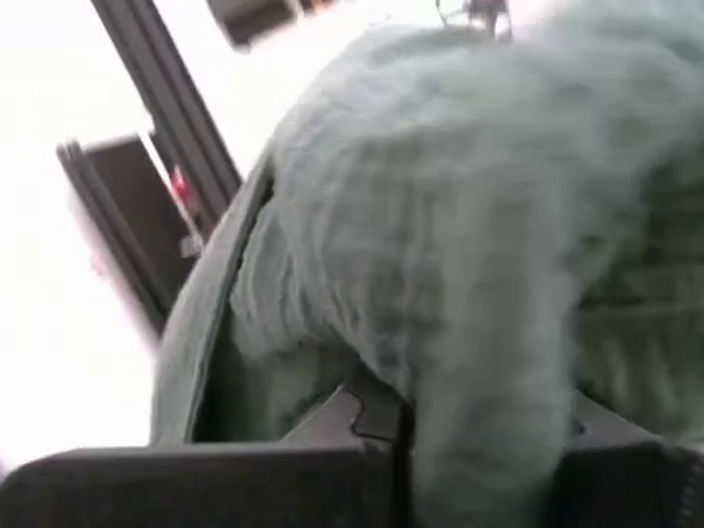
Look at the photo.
point 546,291 depth from viewpoint: 0.068 meters
point 676,308 depth: 0.080 meters
point 414,176 camera range: 0.076 meters
point 496,308 depth (from camera): 0.067 meters
point 503,338 distance to camera: 0.066 meters
point 370,352 camera depth: 0.077 meters
est. distance point 546,291 to point 370,352: 0.029 meters
point 361,279 distance from viewpoint: 0.079 meters
